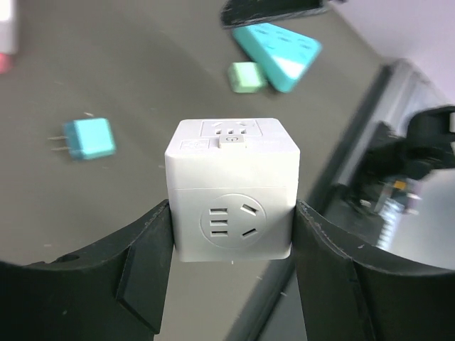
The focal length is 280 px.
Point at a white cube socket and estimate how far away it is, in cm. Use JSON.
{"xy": [232, 168], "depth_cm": 11.6}
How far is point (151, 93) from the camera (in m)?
0.374
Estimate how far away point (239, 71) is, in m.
0.409
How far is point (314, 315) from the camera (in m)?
0.101
